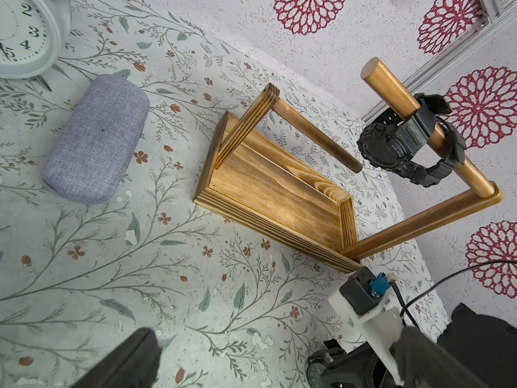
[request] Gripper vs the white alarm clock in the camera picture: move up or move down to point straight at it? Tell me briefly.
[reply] Up.
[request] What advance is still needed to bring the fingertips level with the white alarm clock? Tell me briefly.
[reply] About 7.5 inches.
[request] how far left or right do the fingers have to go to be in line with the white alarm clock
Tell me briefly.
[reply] 9.1 inches to the left.
